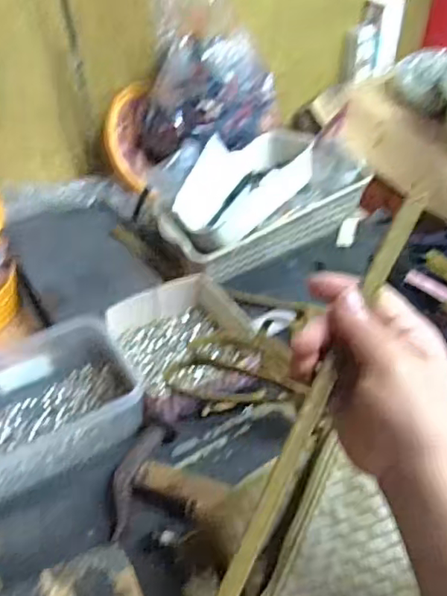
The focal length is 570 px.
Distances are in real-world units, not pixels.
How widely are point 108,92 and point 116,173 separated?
0.117m

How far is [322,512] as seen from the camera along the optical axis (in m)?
0.385

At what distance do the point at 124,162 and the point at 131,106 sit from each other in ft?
0.254

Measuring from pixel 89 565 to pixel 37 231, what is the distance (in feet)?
1.586

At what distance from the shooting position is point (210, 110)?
78.8 cm

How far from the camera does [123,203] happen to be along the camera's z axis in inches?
32.75

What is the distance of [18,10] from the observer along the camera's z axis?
698 mm

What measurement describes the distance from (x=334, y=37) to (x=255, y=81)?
27.5 centimetres

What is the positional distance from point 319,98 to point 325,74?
0.046m

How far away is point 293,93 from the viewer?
3.350 feet

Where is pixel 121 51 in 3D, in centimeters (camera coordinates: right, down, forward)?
(-14.6, -33.6, 82.5)

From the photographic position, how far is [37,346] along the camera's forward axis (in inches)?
23.98

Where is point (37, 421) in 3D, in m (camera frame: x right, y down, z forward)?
(-0.200, 0.134, 0.579)

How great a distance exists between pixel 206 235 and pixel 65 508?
357mm

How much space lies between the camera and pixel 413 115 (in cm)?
95.2

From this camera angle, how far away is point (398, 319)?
1.018 feet

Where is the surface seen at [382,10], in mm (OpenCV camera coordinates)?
(251, -454, 997)

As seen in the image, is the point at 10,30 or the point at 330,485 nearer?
the point at 330,485

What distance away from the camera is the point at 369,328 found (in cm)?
29.8
